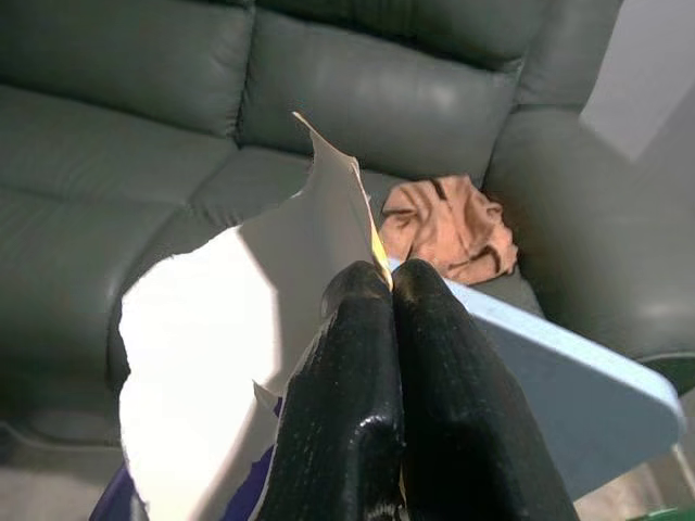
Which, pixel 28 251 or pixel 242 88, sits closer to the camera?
pixel 28 251

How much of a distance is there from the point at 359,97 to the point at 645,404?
711 mm

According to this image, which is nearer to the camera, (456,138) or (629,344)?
(629,344)

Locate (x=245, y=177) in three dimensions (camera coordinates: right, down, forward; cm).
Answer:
(-18.4, -14.4, 79.7)

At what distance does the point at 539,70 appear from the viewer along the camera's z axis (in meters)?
0.88

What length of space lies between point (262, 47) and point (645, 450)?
0.87m

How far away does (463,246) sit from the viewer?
0.72 m

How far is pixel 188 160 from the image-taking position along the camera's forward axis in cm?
80.9

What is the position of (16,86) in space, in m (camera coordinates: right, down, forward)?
(-0.678, -0.350, 0.893)

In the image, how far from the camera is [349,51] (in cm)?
85.9

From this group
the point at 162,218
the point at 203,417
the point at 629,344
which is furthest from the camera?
the point at 162,218

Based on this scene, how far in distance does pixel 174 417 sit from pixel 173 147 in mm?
812

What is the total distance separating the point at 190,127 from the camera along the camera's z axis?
2.930 feet

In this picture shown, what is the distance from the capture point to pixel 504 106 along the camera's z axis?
0.90m

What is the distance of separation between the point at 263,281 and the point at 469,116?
32.80 inches

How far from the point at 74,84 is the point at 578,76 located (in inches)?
40.35

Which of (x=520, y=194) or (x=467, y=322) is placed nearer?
(x=467, y=322)

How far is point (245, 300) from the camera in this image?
0.13m

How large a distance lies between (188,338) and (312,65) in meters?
0.84

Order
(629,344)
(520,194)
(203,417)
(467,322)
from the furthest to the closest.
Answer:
(520,194) > (629,344) > (203,417) > (467,322)

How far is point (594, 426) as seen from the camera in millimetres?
342

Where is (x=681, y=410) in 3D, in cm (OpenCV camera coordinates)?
(24.3, 11.2, 31.5)

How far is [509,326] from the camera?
1.060ft
